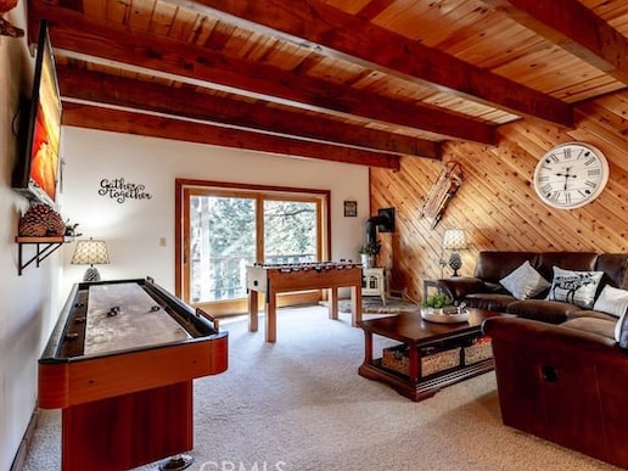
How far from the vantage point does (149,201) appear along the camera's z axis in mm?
5103

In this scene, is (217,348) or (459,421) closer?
(217,348)

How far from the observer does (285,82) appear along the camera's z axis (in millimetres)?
3298

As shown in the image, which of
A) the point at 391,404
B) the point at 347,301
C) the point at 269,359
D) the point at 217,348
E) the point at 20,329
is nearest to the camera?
the point at 217,348

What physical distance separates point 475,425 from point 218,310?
4054 mm

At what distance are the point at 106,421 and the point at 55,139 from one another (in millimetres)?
1773

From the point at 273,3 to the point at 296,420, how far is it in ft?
8.14

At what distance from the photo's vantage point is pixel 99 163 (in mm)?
4806

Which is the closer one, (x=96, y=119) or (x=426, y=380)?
(x=426, y=380)

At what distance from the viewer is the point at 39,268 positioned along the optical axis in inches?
106

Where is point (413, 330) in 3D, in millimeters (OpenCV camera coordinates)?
(760, 722, 2905)

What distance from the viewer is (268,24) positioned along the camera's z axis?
2.10m

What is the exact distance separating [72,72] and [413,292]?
5.39m

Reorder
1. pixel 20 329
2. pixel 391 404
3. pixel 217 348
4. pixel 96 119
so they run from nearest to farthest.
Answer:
pixel 217 348, pixel 20 329, pixel 391 404, pixel 96 119

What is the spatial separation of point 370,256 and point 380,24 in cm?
431

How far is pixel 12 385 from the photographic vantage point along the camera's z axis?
194 centimetres

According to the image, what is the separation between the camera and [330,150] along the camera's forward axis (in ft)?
19.2

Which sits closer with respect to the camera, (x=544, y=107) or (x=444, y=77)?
(x=444, y=77)

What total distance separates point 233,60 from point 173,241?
115 inches

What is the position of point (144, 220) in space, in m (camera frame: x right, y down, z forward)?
(-2.19, -0.19, 5.07)

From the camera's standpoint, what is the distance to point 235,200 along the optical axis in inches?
229

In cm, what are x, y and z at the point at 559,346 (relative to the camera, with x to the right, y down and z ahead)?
(124, 56, 189)

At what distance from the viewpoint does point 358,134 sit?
4965 mm
